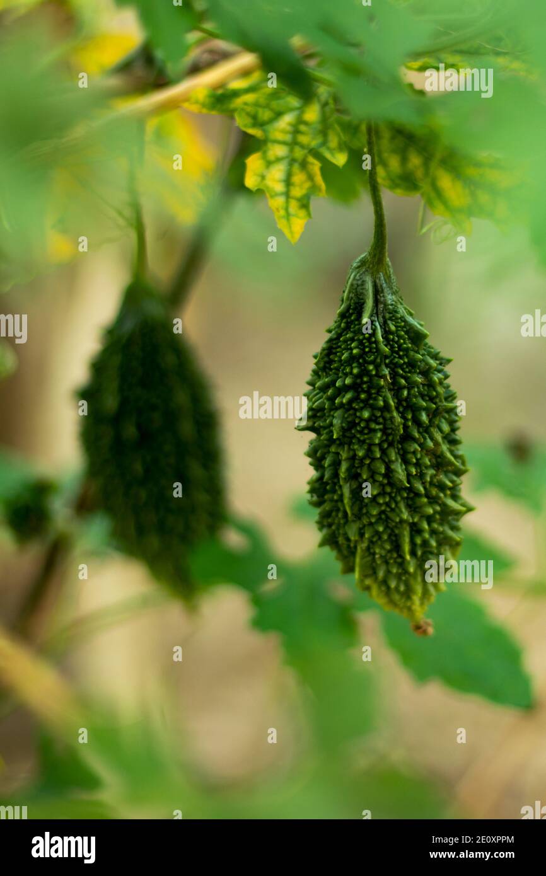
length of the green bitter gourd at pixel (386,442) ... 13cm
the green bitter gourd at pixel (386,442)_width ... 4cm
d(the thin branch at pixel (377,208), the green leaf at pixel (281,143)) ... 4cm
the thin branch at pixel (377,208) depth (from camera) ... 32cm
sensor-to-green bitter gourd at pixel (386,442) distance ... 33cm
